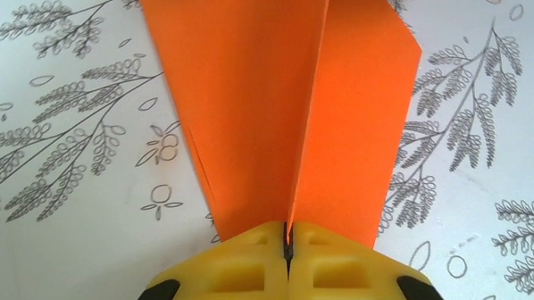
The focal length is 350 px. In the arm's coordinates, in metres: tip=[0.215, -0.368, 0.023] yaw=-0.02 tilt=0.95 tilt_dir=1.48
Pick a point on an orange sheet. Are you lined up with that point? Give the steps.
Orange sheet: at (289, 73)
Spot straight below the gripper: (285, 243)
Gap right in the image ≈ 0.002 m
Gap up in the image ≈ 0.056 m
Image right, in the arm's axes = (cos(yaw), sin(yaw)) = (cos(-0.02), sin(-0.02)) = (1.000, -0.020)
Image up, in the arm's axes = (-sin(yaw), cos(yaw)) = (0.020, 1.000)
Move = gap right · image right + gap up · image up = 0.002 · (1.000, -0.020) + 0.056 · (0.020, 1.000) = (0.003, 0.056) m
New position = tip + move = (0.215, -0.368) + (0.003, 0.056) = (0.218, -0.312) m
Distance to move = √(0.003² + 0.056²) = 0.056 m
Lined up (within 0.02 m)? 0.056 ≥ 0.02, so no
